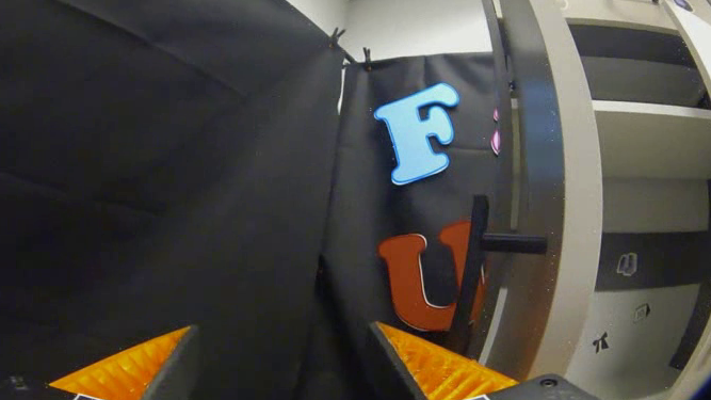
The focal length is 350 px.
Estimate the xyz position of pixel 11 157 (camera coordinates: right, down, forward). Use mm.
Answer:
(-491, -63, 305)

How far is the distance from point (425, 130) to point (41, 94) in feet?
3.454

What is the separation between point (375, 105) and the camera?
121.8 cm

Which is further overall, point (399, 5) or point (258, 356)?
point (399, 5)

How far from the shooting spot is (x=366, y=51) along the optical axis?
1.253 m

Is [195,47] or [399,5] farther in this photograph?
[399,5]

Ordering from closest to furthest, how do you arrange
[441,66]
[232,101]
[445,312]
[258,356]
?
[232,101], [258,356], [445,312], [441,66]

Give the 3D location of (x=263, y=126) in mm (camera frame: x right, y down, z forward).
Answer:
(-219, -202, 796)

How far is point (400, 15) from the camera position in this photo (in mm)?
1502

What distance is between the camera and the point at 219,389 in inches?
26.91

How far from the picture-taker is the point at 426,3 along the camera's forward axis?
1.434 m

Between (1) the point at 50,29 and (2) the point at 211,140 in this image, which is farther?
(2) the point at 211,140

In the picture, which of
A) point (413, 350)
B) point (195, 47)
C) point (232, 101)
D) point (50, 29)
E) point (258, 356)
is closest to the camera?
point (413, 350)

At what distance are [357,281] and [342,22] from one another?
58.98 inches

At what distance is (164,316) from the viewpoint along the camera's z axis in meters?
0.583

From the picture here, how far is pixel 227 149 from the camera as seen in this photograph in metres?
0.694

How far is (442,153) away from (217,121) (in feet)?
2.303

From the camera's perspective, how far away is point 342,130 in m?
1.185

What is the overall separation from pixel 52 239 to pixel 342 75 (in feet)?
3.735

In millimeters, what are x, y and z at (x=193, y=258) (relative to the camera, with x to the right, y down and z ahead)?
(-324, 140, 637)

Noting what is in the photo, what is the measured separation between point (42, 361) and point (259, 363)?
585 mm

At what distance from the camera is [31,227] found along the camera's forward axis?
0.354 meters

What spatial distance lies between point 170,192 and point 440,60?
105.8 cm
